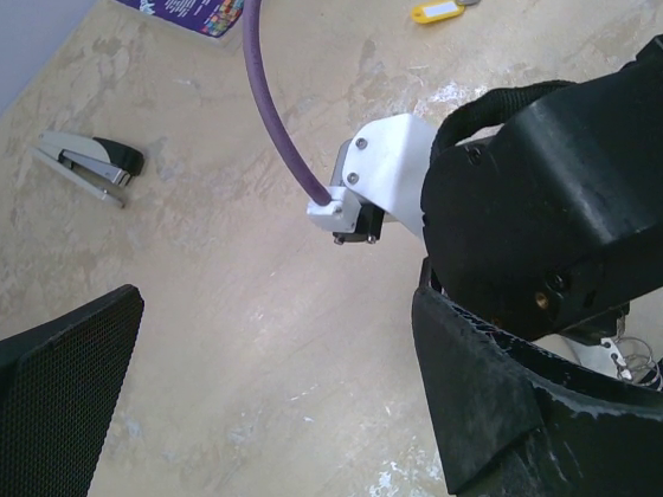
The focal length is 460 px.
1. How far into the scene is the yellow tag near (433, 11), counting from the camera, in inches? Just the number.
16.3
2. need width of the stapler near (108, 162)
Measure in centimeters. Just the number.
5.4
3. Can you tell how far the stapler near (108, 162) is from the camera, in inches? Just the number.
19.0
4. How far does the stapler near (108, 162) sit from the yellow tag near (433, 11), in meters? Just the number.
0.355
